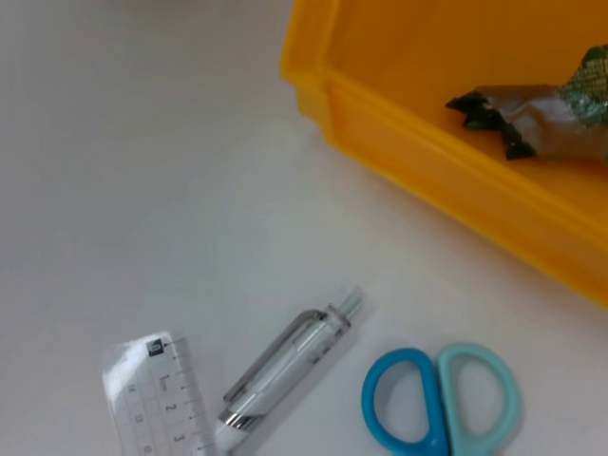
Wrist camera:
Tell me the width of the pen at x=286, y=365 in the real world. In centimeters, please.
1.6 cm
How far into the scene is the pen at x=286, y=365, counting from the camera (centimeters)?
19.7 cm
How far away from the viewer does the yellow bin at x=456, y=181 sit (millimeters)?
172 mm
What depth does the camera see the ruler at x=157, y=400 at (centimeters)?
19.6 cm
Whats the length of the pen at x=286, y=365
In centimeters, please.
6.9 cm
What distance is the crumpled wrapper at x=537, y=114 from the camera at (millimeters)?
206 mm
